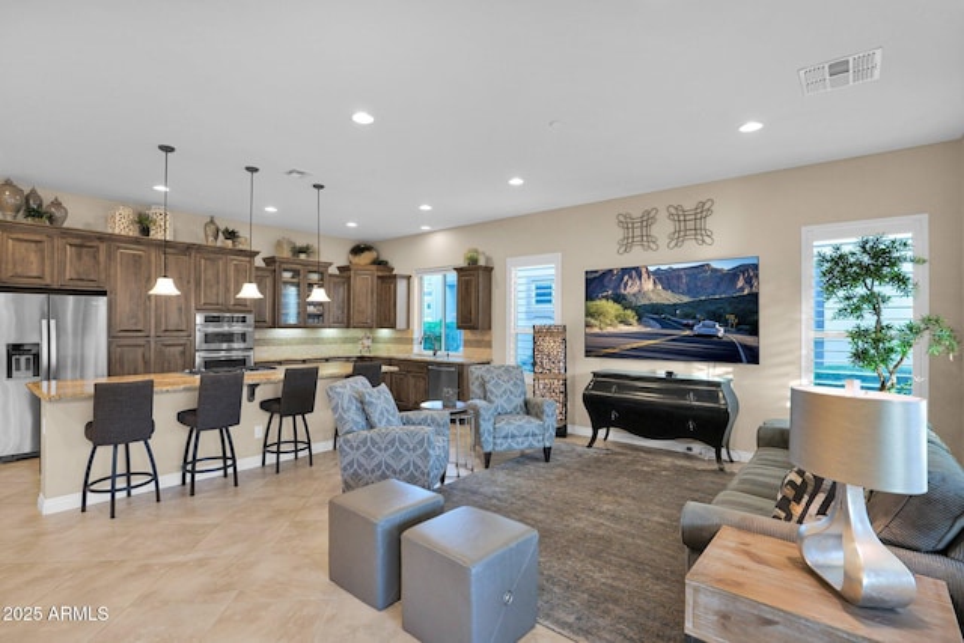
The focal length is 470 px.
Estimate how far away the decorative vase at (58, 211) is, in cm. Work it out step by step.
Opposite edges: (57, 196), (57, 226)
Real span ~ 31.9 cm
Apparent span = 226 - 196 = 30 px
Depth = focal length * real span / apparent span = 470 * 31.9 / 30 = 499.8 cm
